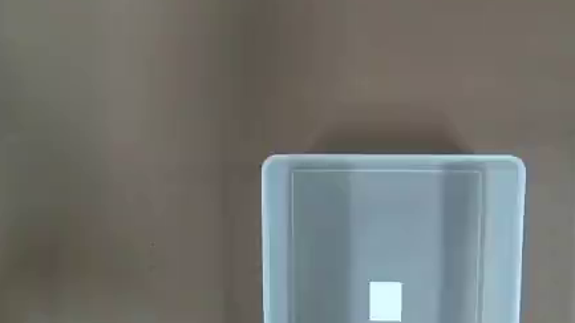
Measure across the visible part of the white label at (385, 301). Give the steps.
Actual size ~ 4.4 cm
Edges: (385, 282), (385, 321)
Size in pixels = 321 - 282 = 39 px
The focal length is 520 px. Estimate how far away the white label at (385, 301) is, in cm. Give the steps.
Distance = focal length * actual size / size in pixels = 520 * 4.4 / 39 = 58.7 cm
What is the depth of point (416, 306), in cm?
58.0
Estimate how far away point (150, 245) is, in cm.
59.3
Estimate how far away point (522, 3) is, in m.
0.545
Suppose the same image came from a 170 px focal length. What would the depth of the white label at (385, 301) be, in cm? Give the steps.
Distance = focal length * actual size / size in pixels = 170 * 4.4 / 39 = 19.2 cm
